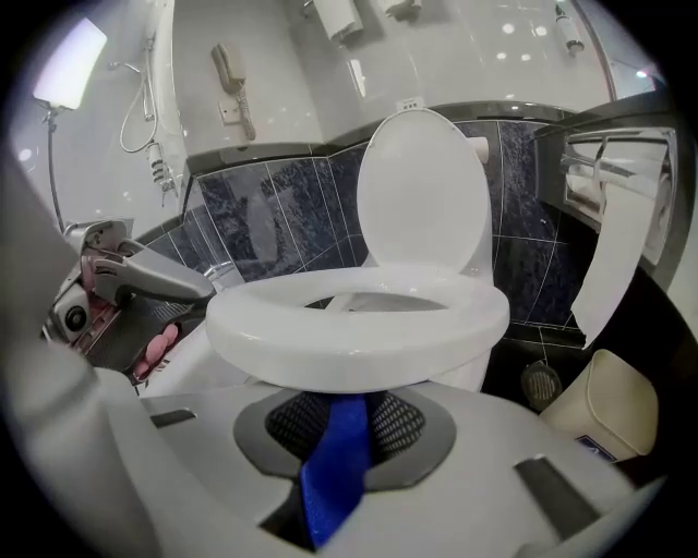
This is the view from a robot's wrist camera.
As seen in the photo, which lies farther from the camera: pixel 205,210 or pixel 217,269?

Pixel 217,269.

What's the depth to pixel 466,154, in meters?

0.271 m.

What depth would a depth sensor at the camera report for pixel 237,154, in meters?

0.358 m.

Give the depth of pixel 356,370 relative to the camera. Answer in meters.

0.062 m.

